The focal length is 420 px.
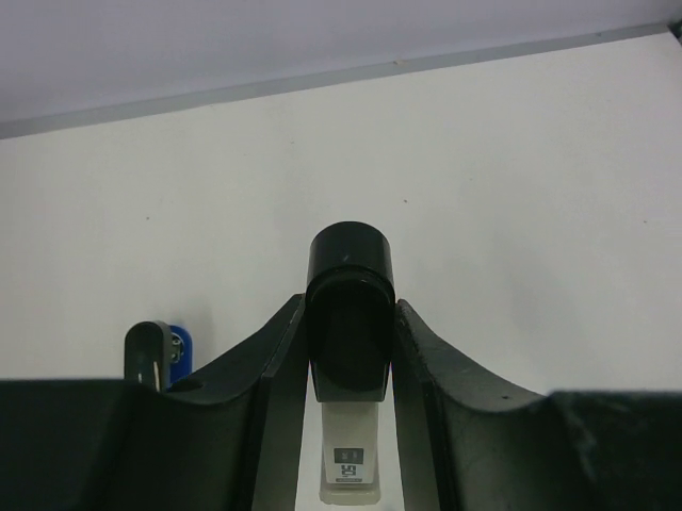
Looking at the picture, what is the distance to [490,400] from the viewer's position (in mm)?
64

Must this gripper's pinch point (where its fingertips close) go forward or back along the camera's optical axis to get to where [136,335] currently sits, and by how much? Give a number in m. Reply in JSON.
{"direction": "forward", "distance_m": 0.145}

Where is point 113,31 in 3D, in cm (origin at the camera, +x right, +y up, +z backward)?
(-22.0, 21.2, -38.8)

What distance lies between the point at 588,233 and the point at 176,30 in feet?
1.52

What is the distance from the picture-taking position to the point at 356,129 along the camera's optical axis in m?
0.45

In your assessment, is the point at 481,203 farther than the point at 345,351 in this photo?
Yes

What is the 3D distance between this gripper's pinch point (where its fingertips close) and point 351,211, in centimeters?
27.2

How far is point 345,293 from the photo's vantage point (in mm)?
123

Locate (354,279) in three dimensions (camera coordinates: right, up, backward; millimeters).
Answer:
(2, -7, -121)

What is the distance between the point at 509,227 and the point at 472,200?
4.6cm

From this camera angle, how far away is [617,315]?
39.3cm

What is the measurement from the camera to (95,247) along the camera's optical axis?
379 millimetres

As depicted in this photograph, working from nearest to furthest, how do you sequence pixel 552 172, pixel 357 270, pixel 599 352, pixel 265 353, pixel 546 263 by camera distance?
pixel 265 353 → pixel 357 270 → pixel 599 352 → pixel 546 263 → pixel 552 172

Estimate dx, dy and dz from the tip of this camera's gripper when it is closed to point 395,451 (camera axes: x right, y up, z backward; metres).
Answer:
(0.039, -0.139, -0.184)

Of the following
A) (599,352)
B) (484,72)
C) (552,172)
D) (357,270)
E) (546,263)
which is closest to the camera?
(357,270)

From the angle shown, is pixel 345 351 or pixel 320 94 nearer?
pixel 345 351

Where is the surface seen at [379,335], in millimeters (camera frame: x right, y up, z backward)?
(10, -25, -130)

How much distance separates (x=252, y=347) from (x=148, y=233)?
1.107ft

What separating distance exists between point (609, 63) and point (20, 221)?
0.69 meters

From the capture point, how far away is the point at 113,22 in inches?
15.03

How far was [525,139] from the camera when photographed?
46.7cm

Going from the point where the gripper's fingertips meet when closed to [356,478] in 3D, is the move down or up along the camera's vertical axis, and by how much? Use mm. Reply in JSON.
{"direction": "down", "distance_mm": 84}

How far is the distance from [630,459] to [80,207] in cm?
46.1

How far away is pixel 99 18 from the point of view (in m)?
0.37

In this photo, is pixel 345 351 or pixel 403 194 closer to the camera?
pixel 345 351

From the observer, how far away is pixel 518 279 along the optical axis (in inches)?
15.74

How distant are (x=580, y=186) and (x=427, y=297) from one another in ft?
0.72
